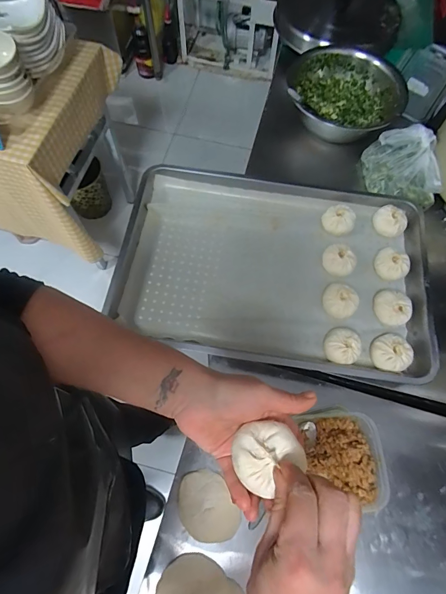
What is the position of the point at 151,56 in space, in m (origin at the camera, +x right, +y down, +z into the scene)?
(-0.402, -1.359, 1.943)

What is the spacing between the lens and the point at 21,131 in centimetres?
92.9

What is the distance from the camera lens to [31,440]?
0.837 ft

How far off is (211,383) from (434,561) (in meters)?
0.504

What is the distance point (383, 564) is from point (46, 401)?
55.2 cm

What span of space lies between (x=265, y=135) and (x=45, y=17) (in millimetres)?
693

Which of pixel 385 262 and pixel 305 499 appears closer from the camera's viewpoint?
pixel 305 499

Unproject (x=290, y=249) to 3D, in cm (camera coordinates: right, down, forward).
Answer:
(14.3, -10.1, 72.6)

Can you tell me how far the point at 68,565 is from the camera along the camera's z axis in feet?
0.782

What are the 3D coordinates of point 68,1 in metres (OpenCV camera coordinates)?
(-0.771, -1.475, 1.717)

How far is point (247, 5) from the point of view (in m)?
1.799

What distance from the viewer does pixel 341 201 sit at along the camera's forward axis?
0.747 meters

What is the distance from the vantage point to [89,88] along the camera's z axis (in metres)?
1.061

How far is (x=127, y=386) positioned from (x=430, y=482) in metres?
0.531

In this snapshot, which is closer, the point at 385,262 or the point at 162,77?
the point at 385,262

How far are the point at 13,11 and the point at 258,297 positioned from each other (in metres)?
1.014

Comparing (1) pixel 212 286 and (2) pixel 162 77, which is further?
(2) pixel 162 77

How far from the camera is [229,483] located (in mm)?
323

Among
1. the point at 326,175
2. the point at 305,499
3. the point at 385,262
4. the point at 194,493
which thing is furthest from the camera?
the point at 326,175

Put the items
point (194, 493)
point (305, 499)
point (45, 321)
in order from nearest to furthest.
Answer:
point (305, 499), point (45, 321), point (194, 493)

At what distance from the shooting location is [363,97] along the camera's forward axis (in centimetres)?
86.3

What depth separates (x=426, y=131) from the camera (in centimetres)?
72.8

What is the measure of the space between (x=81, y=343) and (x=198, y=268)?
0.394m
